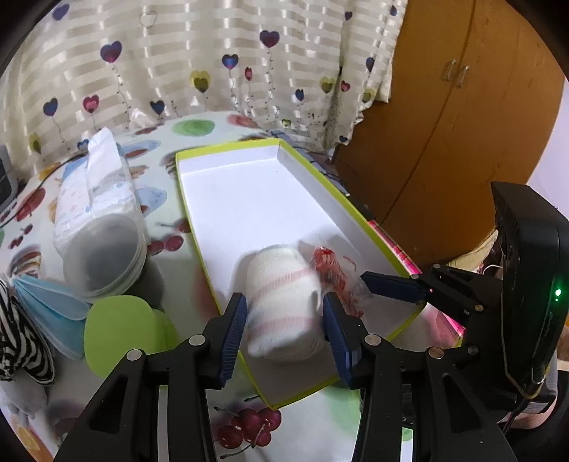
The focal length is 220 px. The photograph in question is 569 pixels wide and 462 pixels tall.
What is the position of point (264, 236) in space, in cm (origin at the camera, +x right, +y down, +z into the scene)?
(-1.9, -0.5, 21.4)

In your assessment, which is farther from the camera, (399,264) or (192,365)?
(399,264)

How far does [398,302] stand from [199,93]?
671mm

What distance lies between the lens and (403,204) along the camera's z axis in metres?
0.83

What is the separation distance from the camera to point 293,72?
0.57 meters

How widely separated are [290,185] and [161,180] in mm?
171

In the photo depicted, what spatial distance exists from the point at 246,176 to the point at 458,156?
75.4 cm

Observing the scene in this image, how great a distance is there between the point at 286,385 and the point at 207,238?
0.476ft

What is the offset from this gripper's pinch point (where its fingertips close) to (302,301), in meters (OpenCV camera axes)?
(0.010, -0.002, -0.016)

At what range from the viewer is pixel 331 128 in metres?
0.86

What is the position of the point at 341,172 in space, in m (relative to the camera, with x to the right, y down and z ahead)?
(0.288, -0.346, 1.043)

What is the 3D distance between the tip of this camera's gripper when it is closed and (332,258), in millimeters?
60

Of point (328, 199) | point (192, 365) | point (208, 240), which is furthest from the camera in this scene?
point (328, 199)

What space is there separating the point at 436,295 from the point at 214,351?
152 millimetres

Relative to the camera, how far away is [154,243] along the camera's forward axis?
0.19 metres

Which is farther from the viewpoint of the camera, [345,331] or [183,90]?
[183,90]

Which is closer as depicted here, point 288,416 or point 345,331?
point 345,331

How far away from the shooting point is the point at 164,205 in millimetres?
222

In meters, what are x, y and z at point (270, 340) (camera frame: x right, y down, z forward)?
(-0.007, 0.051, 0.104)

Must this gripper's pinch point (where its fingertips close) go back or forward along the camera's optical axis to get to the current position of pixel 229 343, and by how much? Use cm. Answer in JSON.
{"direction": "back", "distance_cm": 4.9}

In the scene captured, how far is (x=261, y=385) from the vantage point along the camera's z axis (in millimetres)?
116

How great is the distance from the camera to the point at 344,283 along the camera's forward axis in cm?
15.4

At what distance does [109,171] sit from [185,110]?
513 mm

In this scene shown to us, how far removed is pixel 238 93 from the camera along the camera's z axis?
1.723 feet

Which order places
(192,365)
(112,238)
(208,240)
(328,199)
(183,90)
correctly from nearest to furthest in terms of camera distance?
(192,365) < (112,238) < (208,240) < (328,199) < (183,90)

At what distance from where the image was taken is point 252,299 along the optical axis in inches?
4.82

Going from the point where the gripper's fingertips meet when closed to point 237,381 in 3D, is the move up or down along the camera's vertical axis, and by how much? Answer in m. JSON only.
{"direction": "down", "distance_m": 0.063}
